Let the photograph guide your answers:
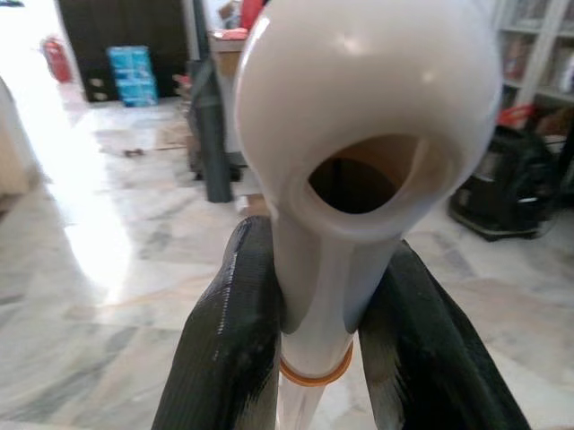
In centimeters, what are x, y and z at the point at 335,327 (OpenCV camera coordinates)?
(0.9, 2.4, 7.7)

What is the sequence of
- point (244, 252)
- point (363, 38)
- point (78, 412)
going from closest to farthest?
point (363, 38), point (244, 252), point (78, 412)

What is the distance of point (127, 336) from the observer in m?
1.068

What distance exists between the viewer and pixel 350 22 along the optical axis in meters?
0.052

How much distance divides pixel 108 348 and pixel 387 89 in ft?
3.900

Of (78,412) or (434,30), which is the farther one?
(78,412)

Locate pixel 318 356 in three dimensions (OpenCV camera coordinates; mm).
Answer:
(6, 36, 91)

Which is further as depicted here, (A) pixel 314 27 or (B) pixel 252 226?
(B) pixel 252 226

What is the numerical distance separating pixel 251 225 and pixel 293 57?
40 mm

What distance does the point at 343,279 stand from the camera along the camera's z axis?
6.3 cm

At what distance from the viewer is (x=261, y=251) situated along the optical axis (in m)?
0.074

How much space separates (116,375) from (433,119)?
112.6 cm

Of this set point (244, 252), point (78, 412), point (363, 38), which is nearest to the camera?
point (363, 38)

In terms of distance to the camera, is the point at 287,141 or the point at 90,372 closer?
the point at 287,141

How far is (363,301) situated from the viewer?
71 mm

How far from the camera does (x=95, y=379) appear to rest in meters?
0.957

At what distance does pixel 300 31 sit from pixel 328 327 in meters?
0.056

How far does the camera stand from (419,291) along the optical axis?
0.067m

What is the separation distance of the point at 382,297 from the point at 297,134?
0.115ft

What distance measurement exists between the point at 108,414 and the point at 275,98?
1072 mm

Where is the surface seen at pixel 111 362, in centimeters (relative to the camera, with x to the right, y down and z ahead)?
(-49.8, 40.9, 99.8)

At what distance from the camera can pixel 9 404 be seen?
91.0 centimetres

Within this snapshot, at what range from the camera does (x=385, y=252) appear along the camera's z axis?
61 millimetres
